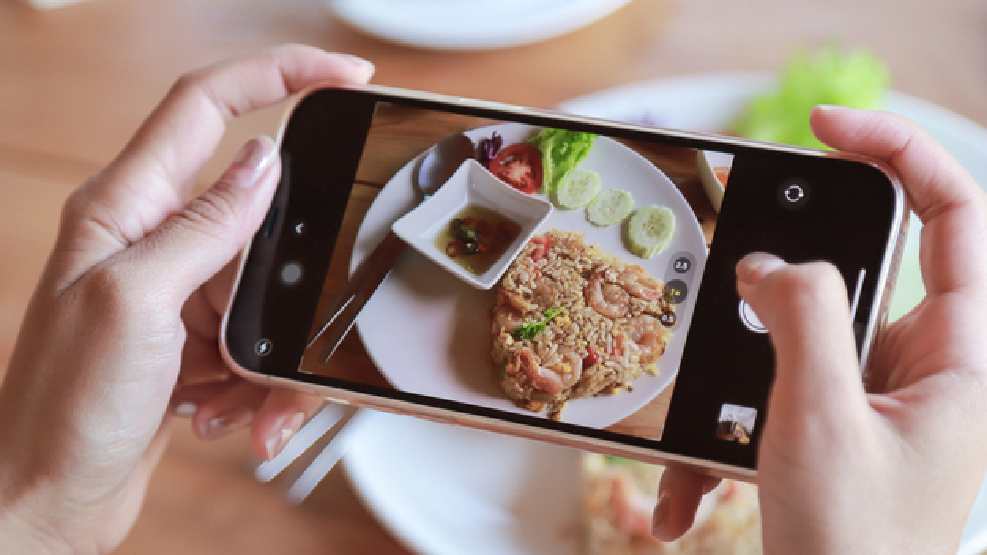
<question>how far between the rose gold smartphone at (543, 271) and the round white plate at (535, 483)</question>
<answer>roughly 96mm</answer>
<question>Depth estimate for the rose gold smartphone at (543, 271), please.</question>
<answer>roughly 251mm</answer>
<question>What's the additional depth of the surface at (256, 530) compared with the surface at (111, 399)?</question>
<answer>roughly 69mm</answer>
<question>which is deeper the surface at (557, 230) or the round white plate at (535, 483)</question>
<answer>the round white plate at (535, 483)</answer>
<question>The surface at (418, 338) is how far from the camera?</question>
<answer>roughly 253mm</answer>
